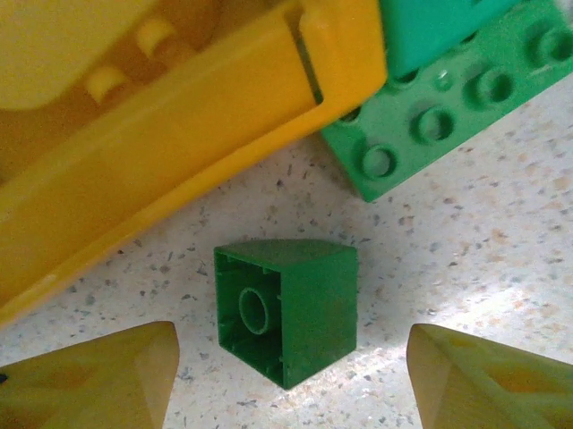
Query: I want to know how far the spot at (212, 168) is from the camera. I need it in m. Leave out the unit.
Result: 0.071
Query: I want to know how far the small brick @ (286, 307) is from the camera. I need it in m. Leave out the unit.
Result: 0.085
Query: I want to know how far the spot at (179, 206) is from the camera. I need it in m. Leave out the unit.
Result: 0.075
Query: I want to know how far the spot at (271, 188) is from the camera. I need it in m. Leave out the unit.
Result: 0.110
